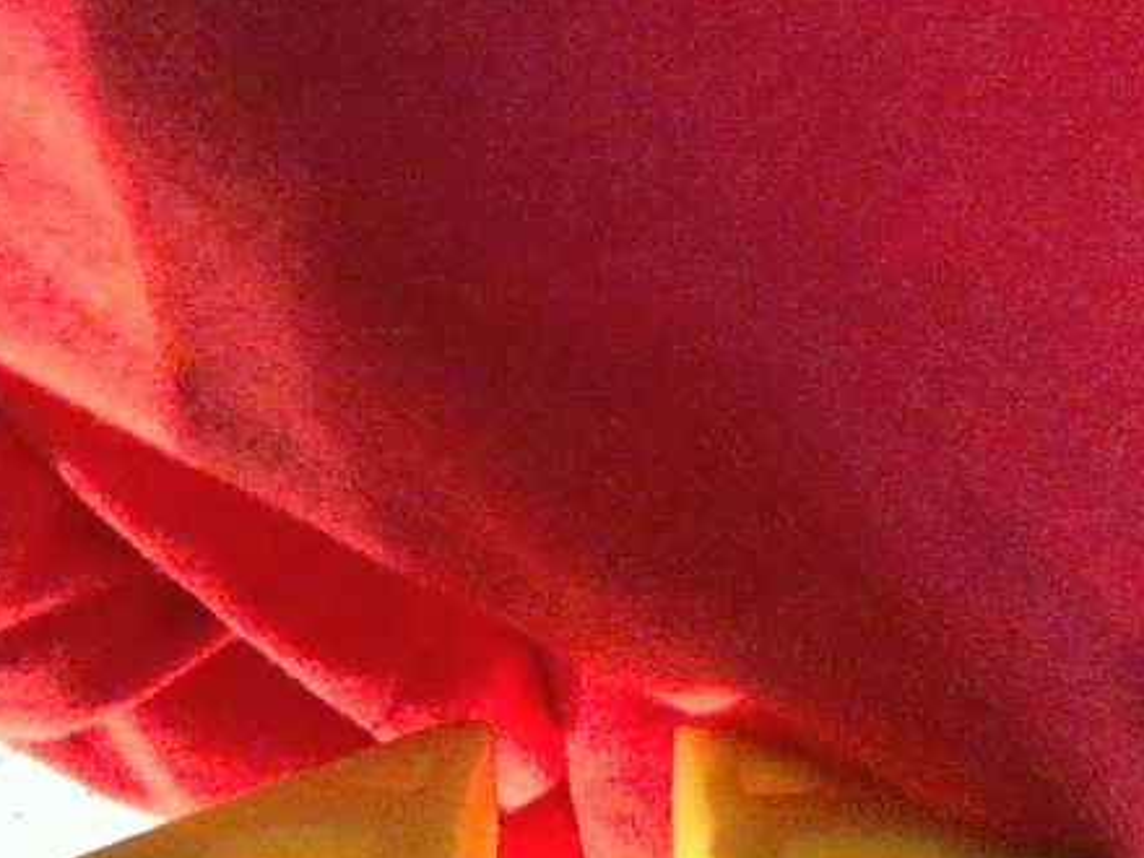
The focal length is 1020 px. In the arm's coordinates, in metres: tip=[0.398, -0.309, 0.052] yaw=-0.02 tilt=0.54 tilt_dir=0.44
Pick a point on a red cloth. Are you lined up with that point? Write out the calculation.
Red cloth: pixel (289, 458)
Spot straight below the gripper: (583, 778)
Offset right in the image ≈ -0.024 m
Offset up in the image ≈ 0.034 m
Image right, in the arm's axes = (cos(yaw), sin(yaw)) = (cos(-0.02), sin(-0.02)) = (1.000, -0.020)
Image up, in the arm's axes = (-sin(yaw), cos(yaw)) = (0.020, 1.000)
Move = offset right × image right + offset up × image up = -0.024 × (1.000, -0.020) + 0.034 × (0.020, 1.000) = (-0.023, 0.034) m
Target = tip + move = (0.398, -0.309) + (-0.023, 0.034) = (0.375, -0.275) m
Length of the move = √((-0.023)² + 0.034²) = 0.041 m
Lined up (within 0.02 m)? 0.041 ≥ 0.02, so no
